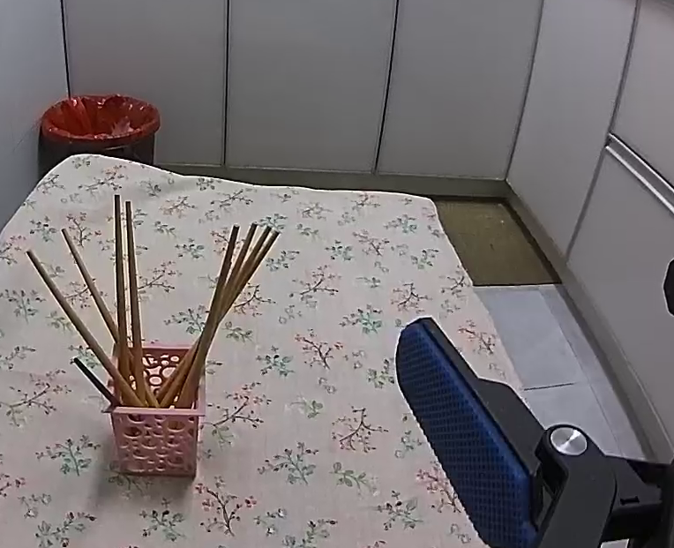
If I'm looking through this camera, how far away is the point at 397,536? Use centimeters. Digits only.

42.8

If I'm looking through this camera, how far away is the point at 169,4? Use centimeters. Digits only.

106.0

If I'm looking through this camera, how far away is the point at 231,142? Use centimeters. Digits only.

129.6

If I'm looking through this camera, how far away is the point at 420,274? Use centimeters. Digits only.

72.0

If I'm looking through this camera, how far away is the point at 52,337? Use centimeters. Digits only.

52.4

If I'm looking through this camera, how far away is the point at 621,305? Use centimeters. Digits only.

99.9

